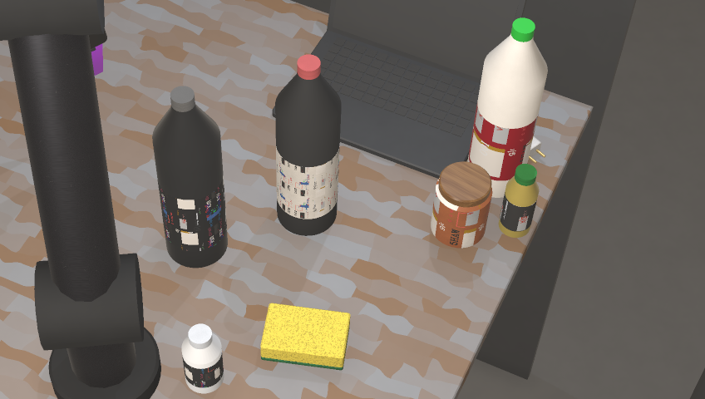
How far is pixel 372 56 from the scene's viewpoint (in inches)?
80.72

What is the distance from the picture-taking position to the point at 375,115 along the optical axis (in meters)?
1.970

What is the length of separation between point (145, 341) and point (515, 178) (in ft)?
1.820

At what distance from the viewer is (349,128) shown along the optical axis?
1.952m

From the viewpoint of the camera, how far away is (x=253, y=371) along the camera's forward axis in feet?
5.551

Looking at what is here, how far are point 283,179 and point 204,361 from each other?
0.958 feet

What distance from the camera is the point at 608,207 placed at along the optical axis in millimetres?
3101

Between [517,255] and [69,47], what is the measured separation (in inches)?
30.82

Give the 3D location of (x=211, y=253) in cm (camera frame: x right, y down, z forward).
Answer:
(-19.8, 7.7, 177.9)

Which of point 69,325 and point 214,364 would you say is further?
point 214,364

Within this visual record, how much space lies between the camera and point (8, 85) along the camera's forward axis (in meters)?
1.999

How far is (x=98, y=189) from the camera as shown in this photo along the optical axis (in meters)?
1.419

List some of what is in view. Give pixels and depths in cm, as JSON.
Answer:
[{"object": "sponge", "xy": [305, 336], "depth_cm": 169.0}, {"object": "jar", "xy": [461, 204], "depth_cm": 175.2}]

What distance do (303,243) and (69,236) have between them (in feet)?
1.528

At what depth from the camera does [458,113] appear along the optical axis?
1.979 m

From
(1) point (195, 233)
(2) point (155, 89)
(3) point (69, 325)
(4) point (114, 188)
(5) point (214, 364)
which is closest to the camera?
(3) point (69, 325)

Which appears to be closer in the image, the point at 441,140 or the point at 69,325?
the point at 69,325

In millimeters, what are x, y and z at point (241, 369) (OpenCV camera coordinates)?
(-148, 227, 1693)
